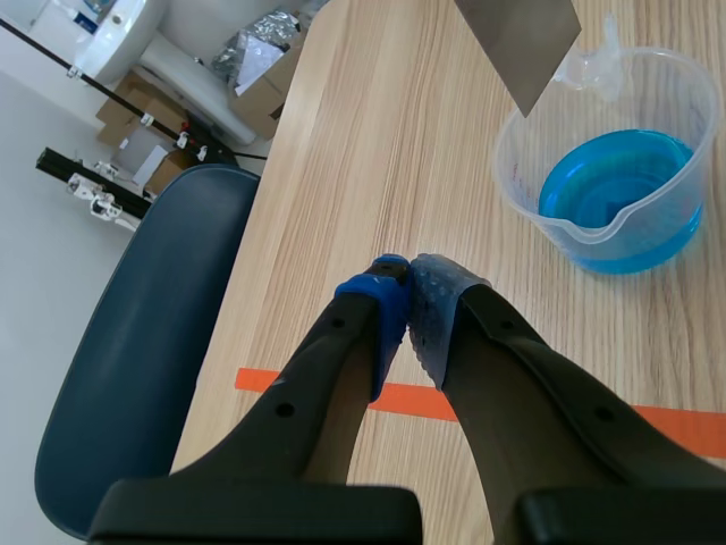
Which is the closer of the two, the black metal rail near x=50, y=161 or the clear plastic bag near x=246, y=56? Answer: the black metal rail
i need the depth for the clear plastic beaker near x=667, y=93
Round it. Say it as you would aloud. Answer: twenty-one centimetres
